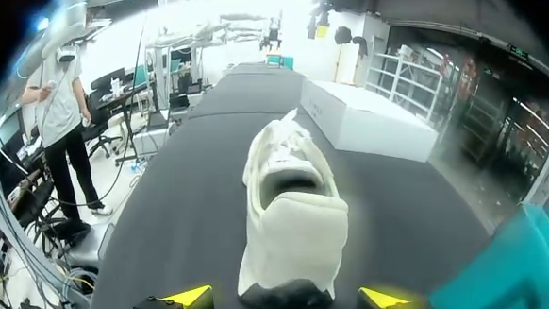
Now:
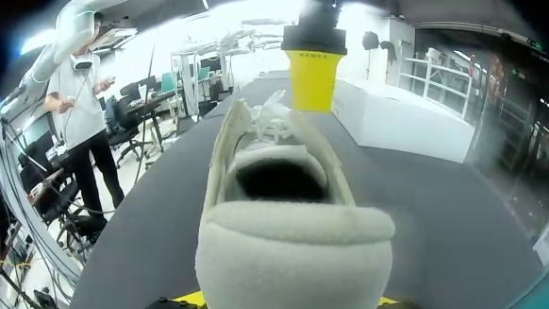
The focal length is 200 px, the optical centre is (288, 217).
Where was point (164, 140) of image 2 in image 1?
[135, 135]
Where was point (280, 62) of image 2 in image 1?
[250, 55]
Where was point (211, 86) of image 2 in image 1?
[180, 78]
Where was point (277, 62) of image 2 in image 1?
[247, 55]
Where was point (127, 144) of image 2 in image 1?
[97, 139]
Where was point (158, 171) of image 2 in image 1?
[157, 173]
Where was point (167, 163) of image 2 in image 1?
[164, 165]
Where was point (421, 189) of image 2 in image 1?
[389, 188]
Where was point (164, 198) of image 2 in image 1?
[172, 200]
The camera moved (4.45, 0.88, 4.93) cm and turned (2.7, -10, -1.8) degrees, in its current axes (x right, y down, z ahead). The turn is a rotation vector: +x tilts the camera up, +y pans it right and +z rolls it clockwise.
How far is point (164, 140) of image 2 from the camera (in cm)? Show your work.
Same point in image 1: (135, 135)
Lens distortion: too large to triangulate
Depth ≈ 162.7 cm
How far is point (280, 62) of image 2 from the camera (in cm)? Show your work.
Same point in image 1: (250, 55)
Lens distortion: too large to triangulate
Depth ≈ 313.0 cm
